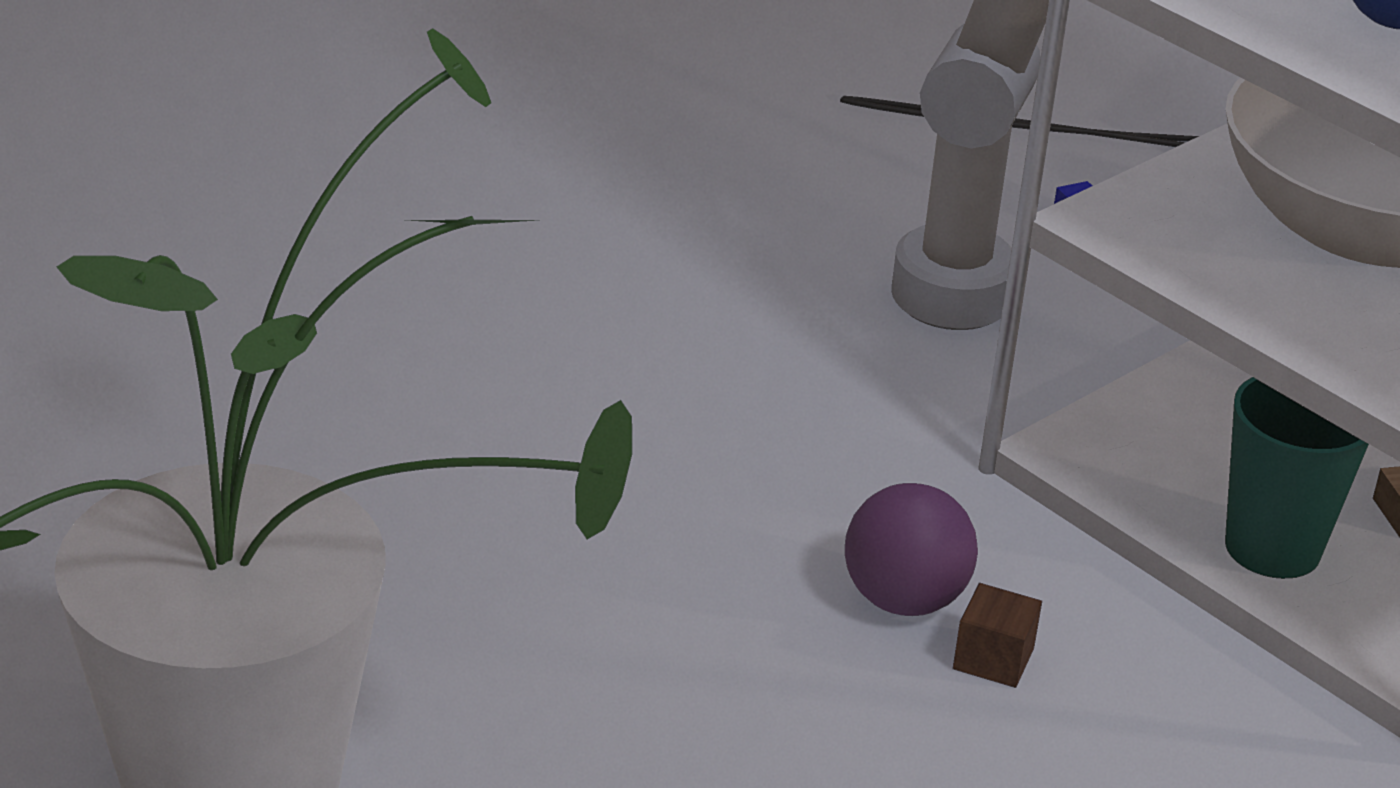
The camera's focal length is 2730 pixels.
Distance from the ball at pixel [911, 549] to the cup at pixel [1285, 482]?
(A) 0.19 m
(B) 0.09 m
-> A
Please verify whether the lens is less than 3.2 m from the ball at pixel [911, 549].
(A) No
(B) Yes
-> B
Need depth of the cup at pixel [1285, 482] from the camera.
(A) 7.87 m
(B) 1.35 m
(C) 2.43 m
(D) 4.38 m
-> B
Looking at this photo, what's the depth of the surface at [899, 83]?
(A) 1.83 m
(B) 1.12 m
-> A
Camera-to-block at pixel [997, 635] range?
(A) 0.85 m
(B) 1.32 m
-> B
